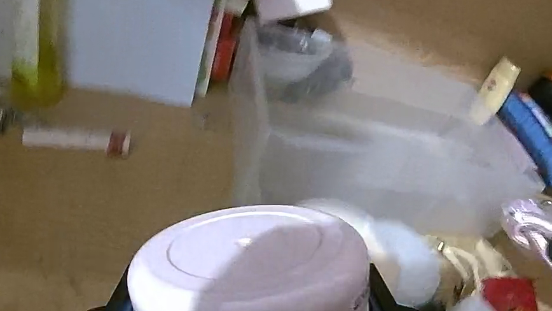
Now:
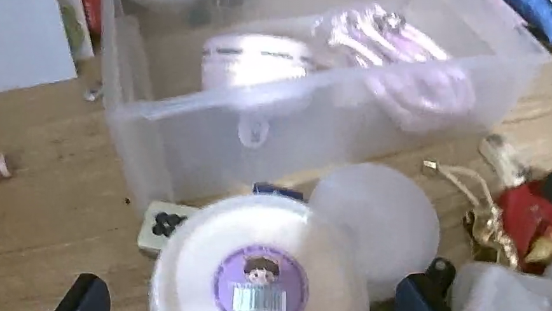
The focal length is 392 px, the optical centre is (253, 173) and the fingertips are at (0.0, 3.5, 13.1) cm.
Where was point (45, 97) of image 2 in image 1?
[158, 111]
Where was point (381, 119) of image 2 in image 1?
[415, 199]
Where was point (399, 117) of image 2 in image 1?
[428, 201]
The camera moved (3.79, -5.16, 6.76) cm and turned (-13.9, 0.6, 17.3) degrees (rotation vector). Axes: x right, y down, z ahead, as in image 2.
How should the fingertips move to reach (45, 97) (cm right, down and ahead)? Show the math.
Same point in image 1: (158, 111)
Lens distortion: too large to triangulate
Estimated depth ≈ 24.0 cm
Right of the camera ≈ -14.3 cm
Down from the camera ≈ -5.2 cm
Offset = (right, down, depth) - fingertips = (-14.3, -5.2, 24.0) - (0.0, 3.5, 13.1) = (-14.3, -8.7, 10.9) cm
Between the fingers? no
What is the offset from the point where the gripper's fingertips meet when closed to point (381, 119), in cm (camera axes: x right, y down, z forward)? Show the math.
Same point in image 1: (415, 199)
Lens distortion: small
Without the rotation = (415, 199) rotated by (13.9, -0.6, -17.3) degrees = (401, 54)
Parallax in y = 54 - 119 = -65 px
Pixels from centre = 54 - 173 = -119 px
Depth = (focal length * move down - pixels from centre * move ahead) / parallax = (392 * (-5.16) - (-119) * 6.76) / (-65) = (-2022.72 - (-804.44)) / (-65) = -1218.28 / (-65) = 18.7 cm
Right of the camera ≈ 6.5 cm
Down from the camera ≈ -2.7 cm
Offset = (right, down, depth) - fingertips = (6.5, -2.7, 18.7) - (0.0, 3.5, 13.1) = (6.5, -6.2, 5.6) cm
Between the fingers? no
